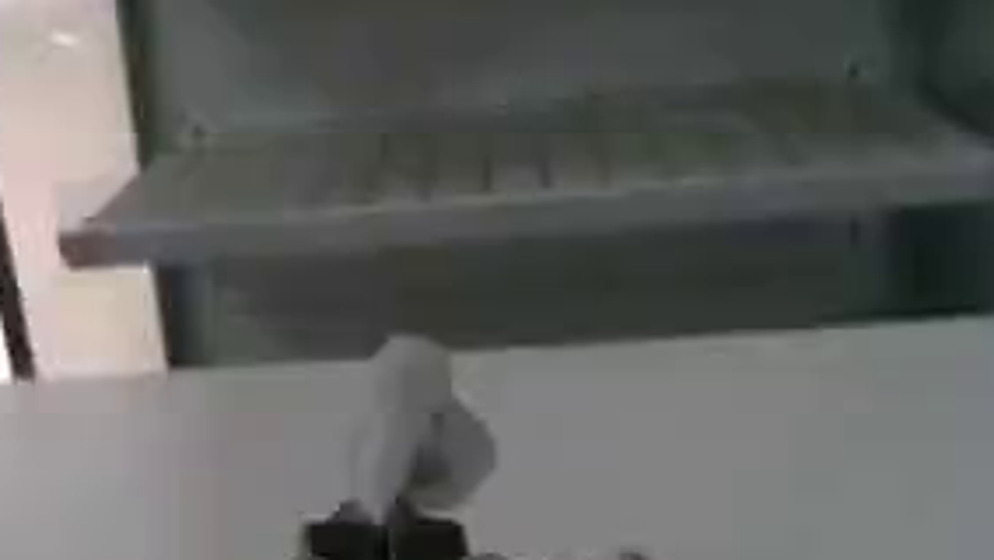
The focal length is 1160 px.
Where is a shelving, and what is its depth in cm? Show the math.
Pixel: (740, 155)
Opposite edges: (114, 202), (979, 136)
Apparent size = sqrt((979 - 114)^2 + (202 - 136)^2) = 868 px
Physical size: about 86.1 cm
Distance = focal length * physical size / apparent size = 1160 * 86.1 / 868 = 115.1 cm
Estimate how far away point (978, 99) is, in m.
1.134
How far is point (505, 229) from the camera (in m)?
1.079
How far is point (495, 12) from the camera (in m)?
1.387
